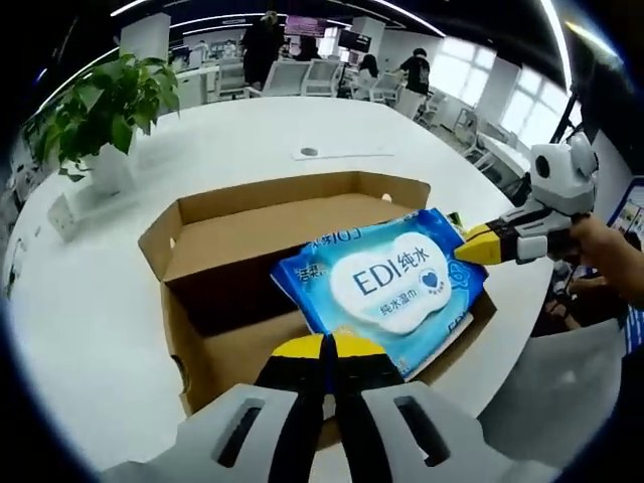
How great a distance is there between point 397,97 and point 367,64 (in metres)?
0.821

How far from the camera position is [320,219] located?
238mm

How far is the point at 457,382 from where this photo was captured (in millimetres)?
194

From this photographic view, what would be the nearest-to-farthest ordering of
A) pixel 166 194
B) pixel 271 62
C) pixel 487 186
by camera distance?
pixel 166 194 < pixel 487 186 < pixel 271 62

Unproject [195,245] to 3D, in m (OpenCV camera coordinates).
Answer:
(-0.140, 0.006, 0.192)

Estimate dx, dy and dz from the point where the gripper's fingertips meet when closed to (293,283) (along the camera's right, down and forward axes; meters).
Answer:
(-0.021, -0.022, 0.012)

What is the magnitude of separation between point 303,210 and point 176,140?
0.502m

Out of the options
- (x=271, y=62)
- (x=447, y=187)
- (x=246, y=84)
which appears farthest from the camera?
(x=246, y=84)

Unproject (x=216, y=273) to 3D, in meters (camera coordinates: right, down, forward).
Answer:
(-0.092, 0.028, 0.156)

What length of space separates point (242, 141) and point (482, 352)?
2.155ft

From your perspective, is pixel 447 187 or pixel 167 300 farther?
pixel 447 187

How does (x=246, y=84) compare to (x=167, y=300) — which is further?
(x=246, y=84)

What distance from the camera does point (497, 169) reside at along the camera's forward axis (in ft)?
5.887

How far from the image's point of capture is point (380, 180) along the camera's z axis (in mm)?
316

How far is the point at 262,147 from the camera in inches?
17.83

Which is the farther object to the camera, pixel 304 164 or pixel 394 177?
pixel 304 164

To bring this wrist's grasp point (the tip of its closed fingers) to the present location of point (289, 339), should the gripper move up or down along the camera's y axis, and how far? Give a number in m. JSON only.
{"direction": "down", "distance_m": 0.057}

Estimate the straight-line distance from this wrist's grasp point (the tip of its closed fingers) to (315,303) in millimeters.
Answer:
14

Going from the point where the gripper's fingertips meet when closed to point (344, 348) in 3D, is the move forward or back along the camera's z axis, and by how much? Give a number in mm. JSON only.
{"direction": "back", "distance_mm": 36}

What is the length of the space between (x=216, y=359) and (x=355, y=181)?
33.6cm

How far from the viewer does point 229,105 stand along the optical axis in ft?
2.193

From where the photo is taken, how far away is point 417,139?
2.301 feet

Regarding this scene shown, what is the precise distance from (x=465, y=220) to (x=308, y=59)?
2.765 meters

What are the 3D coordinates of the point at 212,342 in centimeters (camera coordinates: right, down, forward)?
(-12.6, 11.1, 18.5)

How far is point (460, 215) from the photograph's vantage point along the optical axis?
42.5cm

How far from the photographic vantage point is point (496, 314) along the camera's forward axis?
269 millimetres

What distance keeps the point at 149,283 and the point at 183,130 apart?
1.774ft
